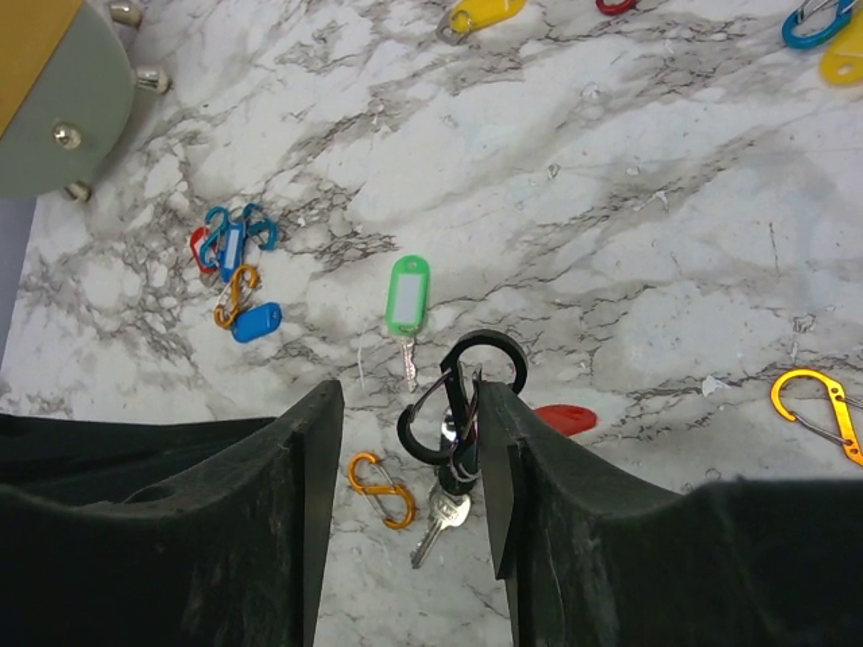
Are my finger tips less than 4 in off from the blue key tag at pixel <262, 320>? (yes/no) No
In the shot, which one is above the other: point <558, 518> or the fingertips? The fingertips
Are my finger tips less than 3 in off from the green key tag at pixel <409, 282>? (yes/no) No
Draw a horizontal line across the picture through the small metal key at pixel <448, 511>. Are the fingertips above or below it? Above
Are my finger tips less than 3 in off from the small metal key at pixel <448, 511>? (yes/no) No
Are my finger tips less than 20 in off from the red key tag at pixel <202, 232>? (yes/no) Yes
